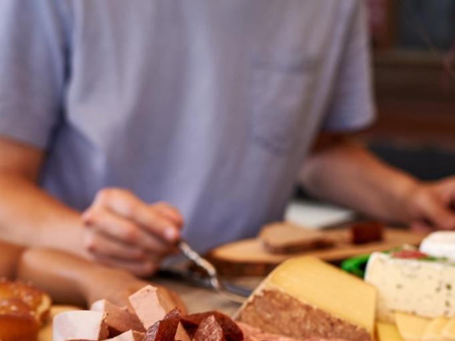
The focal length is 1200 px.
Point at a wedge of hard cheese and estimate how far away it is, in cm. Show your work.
Position in the image: (312, 301)
Endpoints: (247, 299), (374, 307)
Size in pixels = sqrt((374 - 247)^2 + (307 - 299)^2) = 127 px
Actual size ≈ 10.0 cm
Depth = focal length * actual size / size in pixels = 1200 * 10.0 / 127 = 94.5 cm
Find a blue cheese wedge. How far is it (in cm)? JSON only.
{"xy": [431, 287], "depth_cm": 97.8}
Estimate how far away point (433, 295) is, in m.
0.979
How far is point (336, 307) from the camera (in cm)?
95.2
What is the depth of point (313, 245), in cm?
120.9
